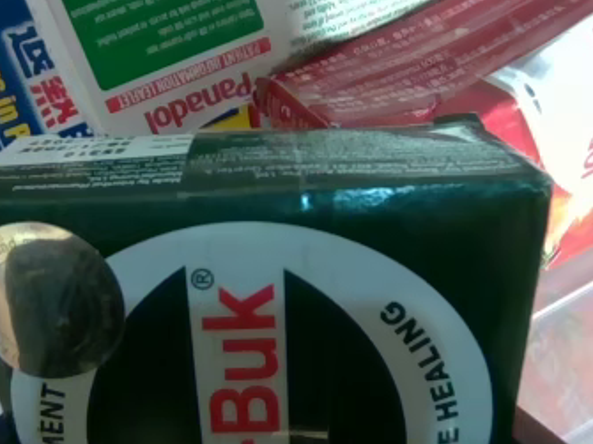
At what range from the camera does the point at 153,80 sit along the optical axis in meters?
0.11

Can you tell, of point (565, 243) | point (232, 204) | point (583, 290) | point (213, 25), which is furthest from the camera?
point (583, 290)

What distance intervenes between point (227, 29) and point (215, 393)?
0.07m

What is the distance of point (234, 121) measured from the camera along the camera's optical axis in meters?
0.11

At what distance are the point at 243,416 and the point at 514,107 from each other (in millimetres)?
75

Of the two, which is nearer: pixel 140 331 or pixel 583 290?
pixel 140 331

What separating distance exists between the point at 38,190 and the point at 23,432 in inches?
1.14

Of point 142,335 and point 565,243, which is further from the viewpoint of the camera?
point 565,243

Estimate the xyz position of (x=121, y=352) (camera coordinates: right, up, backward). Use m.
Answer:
(-0.019, -0.014, -0.060)

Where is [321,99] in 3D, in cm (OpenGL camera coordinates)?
(0.4, 2.3, -10.7)

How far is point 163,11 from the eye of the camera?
105 mm

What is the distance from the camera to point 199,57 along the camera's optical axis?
10.8cm

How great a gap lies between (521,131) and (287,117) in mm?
43

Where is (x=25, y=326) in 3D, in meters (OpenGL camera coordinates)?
(-0.028, -0.011, -0.058)

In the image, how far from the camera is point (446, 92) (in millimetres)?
105

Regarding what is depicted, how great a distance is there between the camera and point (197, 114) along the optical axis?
0.364ft

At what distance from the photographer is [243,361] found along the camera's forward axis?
61mm

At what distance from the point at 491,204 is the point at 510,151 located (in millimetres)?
12

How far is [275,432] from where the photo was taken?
65 millimetres

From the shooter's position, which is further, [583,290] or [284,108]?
[583,290]

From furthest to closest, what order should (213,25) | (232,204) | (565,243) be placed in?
1. (565,243)
2. (213,25)
3. (232,204)

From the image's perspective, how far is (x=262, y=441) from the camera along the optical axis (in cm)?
6.5
